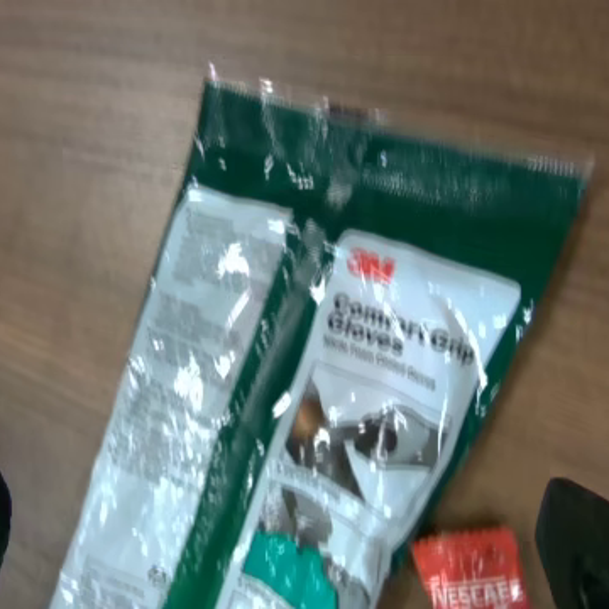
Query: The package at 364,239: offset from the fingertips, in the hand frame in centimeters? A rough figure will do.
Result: Right 3 cm, then up 1 cm, then forward 11 cm
